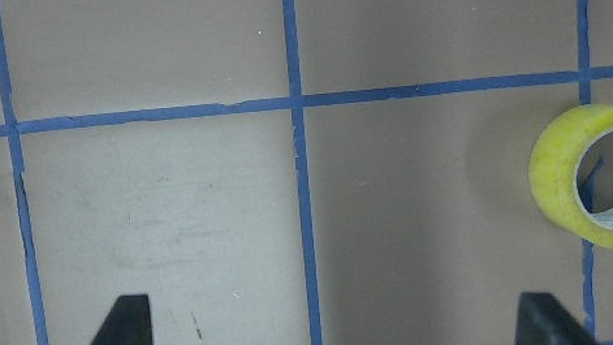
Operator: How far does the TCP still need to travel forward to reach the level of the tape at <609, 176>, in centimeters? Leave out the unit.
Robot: 36.0
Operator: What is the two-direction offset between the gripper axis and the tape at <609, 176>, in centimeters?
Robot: 25.2 to the right, 4.8 down
